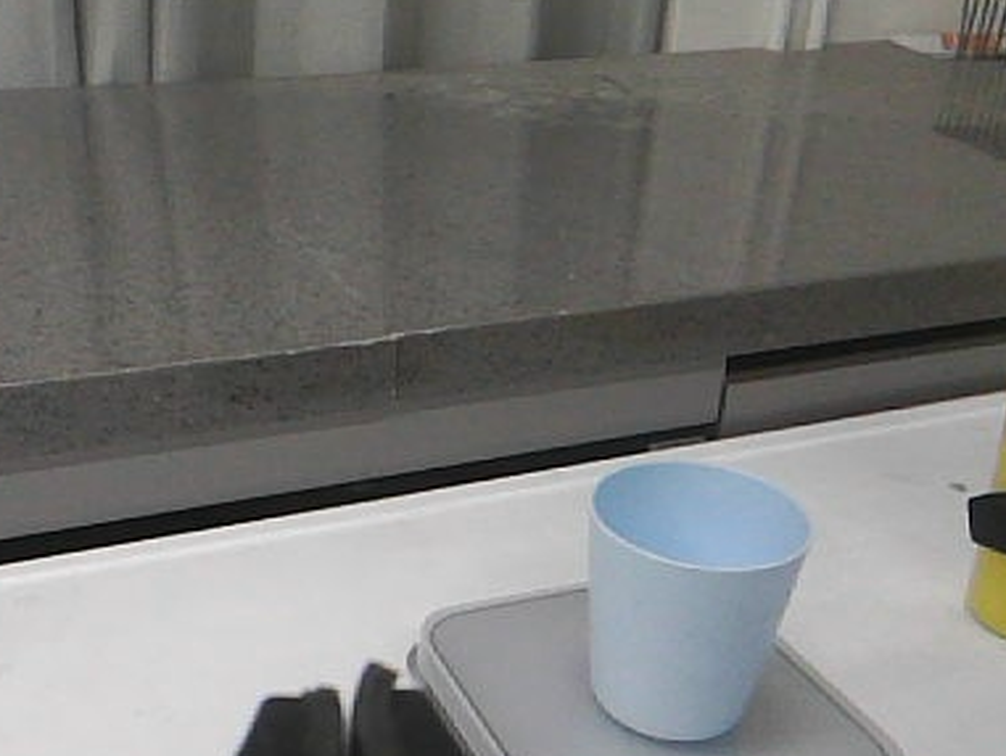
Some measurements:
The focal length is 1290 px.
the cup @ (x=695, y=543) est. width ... 6.6 cm
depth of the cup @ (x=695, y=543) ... 49.0 cm
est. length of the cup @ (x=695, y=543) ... 10.1 cm
